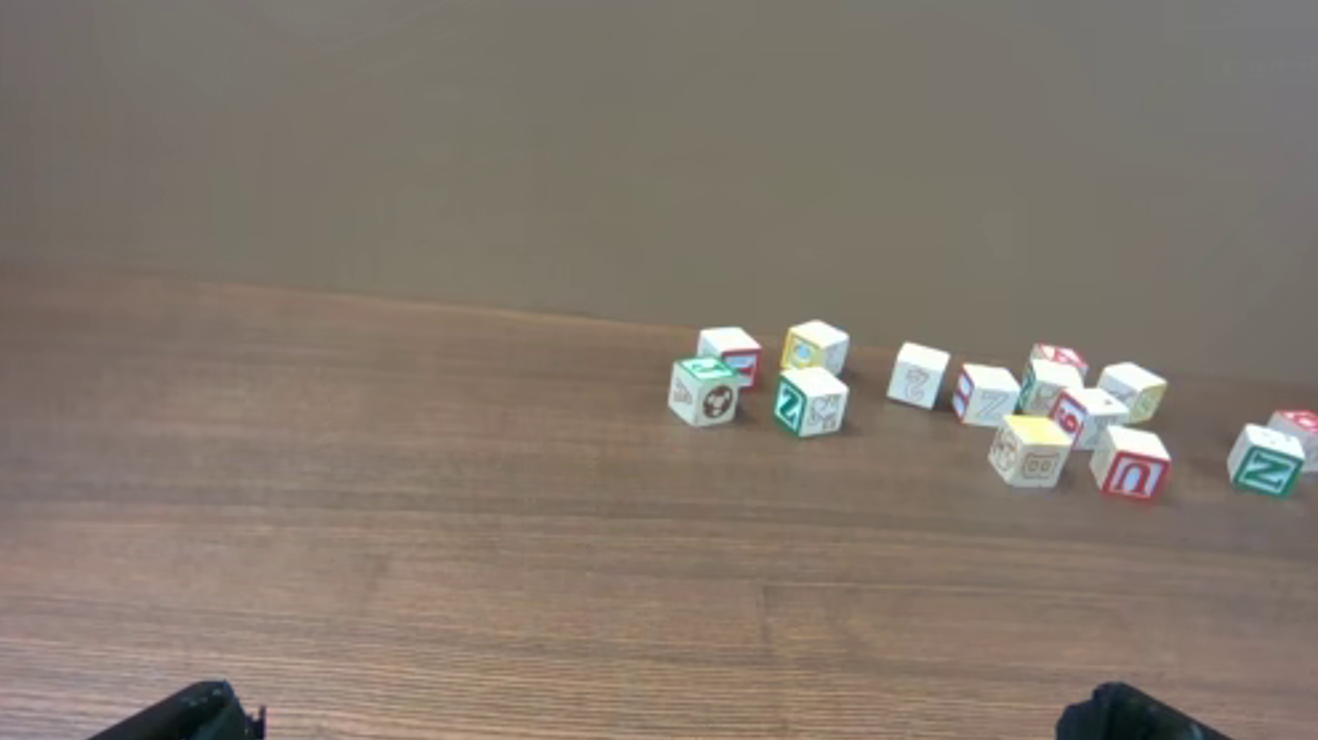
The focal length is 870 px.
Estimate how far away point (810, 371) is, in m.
0.51
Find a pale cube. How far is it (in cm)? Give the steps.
Pixel: (1029, 448)
Opposite edges: (994, 440), (1062, 462)
Size in the image = √((1062 - 994)² + (462 - 440)²) = 71 px
Physical size ≈ 3.8 cm
Depth = focal length · physical size / size in the image = 870 · 3.8 / 71 = 46.6 cm
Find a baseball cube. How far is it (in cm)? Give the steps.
Pixel: (704, 379)
Opposite edges: (669, 391), (738, 391)
Size in the image = 738 - 669 = 69 px
Physical size ≈ 4.0 cm
Depth = focal length · physical size / size in the image = 870 · 4.0 / 69 = 50.4 cm
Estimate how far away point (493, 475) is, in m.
0.44
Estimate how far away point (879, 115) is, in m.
0.56
